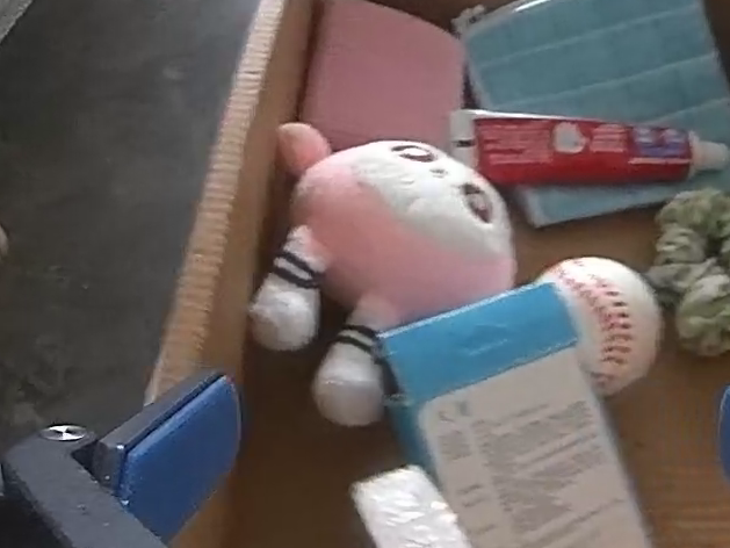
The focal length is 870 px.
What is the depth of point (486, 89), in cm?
46.5
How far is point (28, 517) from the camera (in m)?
0.073
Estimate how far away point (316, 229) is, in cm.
31.6
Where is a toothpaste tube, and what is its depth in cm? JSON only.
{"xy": [593, 149], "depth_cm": 42.3}
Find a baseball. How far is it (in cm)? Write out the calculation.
Location: (612, 318)
Edges: (582, 256), (642, 377)
Apparent span = √((642 - 582)² + (377 - 256)²) = 135 px
Actual span ≈ 5.3 cm
Distance = focal length · actual span / apparent span = 870 · 5.3 / 135 = 34.2 cm
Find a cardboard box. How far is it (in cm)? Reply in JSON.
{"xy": [235, 231], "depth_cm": 26.4}
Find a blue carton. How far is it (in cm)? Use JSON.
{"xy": [523, 441], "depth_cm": 28.1}
